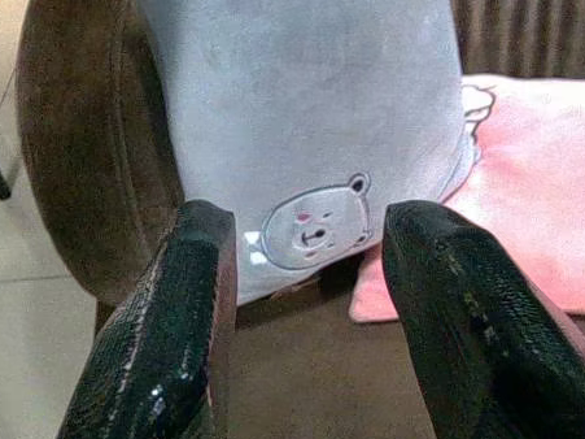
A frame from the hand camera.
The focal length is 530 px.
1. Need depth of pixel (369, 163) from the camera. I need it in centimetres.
Looks like 32.9 cm.
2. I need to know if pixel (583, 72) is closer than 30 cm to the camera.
No.
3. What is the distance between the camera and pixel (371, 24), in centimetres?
Roughly 27.5 cm from the viewpoint.
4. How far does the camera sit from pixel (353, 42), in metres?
About 0.277 m from the camera.
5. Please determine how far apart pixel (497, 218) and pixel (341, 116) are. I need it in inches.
6.0 in
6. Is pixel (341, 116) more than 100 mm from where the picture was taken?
Yes.
